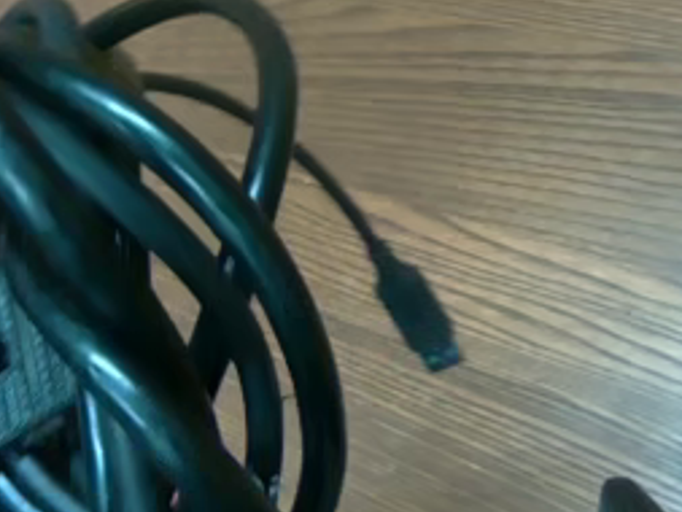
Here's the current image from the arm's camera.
> Does the camera see pixel x=653, y=324 at a greater distance than pixel x=459, y=60? True or false?
false
> Which one is less deep in the scene, pixel x=330, y=87 or pixel x=505, y=413?
pixel x=505, y=413
> What's the distance from my viewpoint to pixel x=405, y=295? Round it.
47 centimeters
> I want to know how far pixel x=545, y=66 is from the camera. Round it.
48 centimeters
> So how far away from us is pixel x=594, y=92 in this picture? Round it.
46 centimeters
> What's the spatial distance between pixel x=330, y=87 and pixel x=459, y=60? Round it.
8 centimeters
